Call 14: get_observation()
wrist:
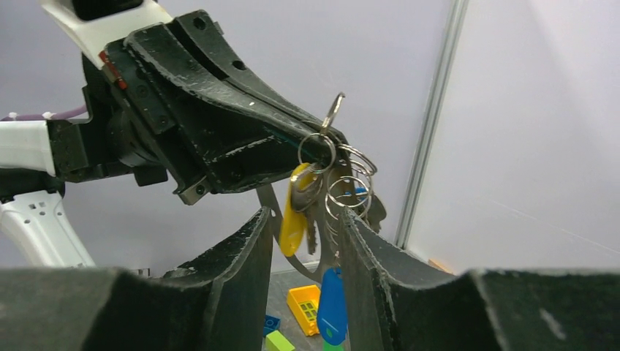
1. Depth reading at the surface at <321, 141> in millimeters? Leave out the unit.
150
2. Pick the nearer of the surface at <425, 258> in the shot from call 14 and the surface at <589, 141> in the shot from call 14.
surface at <589, 141> in the shot from call 14
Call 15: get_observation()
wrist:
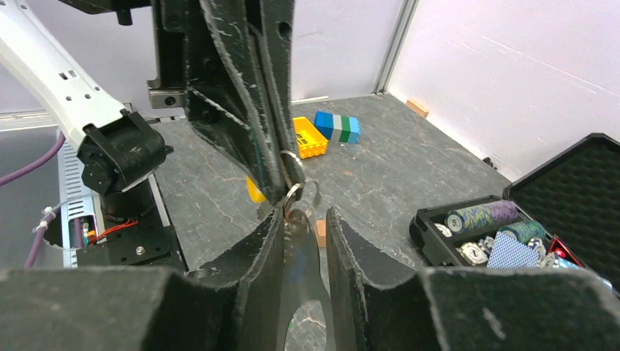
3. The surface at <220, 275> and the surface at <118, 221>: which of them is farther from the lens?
surface at <118, 221>
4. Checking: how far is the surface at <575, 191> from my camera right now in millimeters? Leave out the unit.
536
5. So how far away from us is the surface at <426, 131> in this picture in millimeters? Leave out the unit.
823
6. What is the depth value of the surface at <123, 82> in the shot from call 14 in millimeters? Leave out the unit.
161
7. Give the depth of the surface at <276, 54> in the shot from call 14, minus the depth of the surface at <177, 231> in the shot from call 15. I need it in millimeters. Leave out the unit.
214
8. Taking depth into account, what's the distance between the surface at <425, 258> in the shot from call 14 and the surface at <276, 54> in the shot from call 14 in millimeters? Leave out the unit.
694
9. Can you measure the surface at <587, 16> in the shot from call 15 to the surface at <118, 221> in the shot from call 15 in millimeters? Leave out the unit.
856
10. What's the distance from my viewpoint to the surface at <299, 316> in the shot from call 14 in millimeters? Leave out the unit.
601
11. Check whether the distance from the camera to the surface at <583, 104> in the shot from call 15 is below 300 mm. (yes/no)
No.
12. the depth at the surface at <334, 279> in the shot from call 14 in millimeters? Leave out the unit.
165
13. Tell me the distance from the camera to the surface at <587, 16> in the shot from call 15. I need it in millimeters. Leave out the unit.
572
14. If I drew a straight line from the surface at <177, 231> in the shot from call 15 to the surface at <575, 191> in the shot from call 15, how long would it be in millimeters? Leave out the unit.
652
